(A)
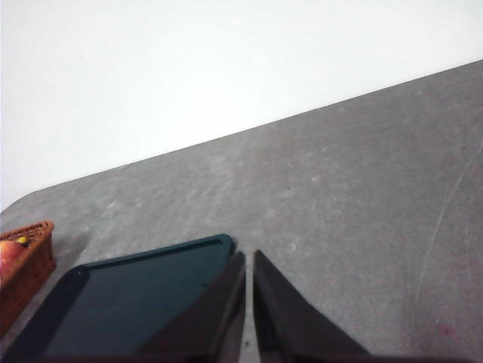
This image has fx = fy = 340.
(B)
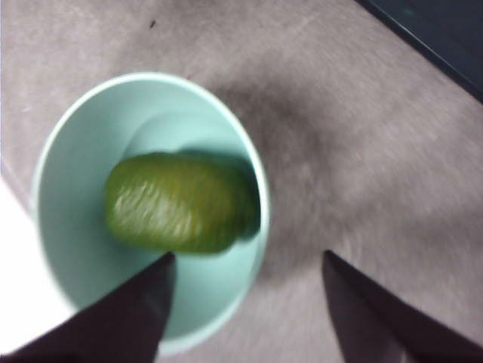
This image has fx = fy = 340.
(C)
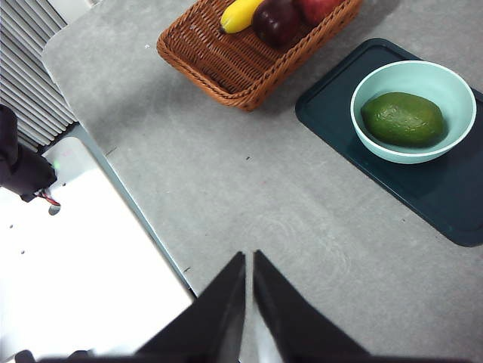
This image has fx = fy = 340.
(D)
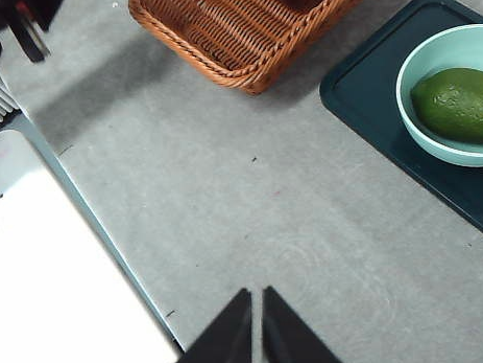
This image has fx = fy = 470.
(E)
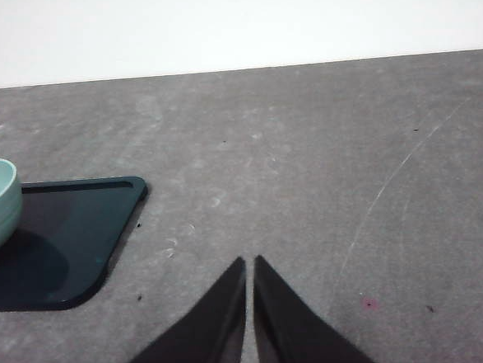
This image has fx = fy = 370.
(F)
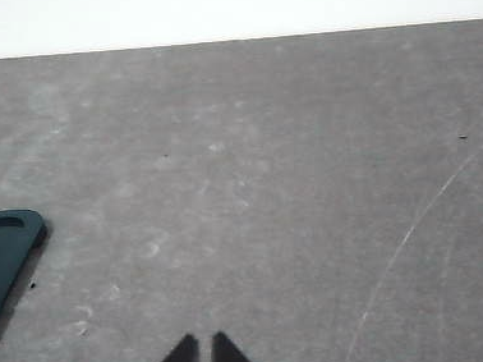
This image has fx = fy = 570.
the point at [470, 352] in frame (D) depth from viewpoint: 33 cm.
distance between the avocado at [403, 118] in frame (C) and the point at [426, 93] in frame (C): 6 cm.
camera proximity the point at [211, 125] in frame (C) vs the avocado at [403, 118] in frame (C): The avocado at [403, 118] in frame (C).
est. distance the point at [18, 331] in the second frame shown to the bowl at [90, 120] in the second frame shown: 18 cm.
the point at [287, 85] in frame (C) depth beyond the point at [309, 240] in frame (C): 10 cm.
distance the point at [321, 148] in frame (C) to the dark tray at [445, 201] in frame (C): 15 cm.
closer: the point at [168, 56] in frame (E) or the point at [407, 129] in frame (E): The point at [407, 129] in frame (E).
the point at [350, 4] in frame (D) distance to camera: 47 cm.
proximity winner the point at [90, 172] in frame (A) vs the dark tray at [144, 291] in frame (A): The dark tray at [144, 291] in frame (A).
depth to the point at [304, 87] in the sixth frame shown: 56 cm.
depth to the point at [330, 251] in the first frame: 36 cm.
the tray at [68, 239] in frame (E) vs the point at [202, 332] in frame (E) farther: The tray at [68, 239] in frame (E).
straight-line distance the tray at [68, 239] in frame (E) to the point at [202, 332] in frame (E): 29 cm.
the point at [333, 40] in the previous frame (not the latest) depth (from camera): 65 cm.
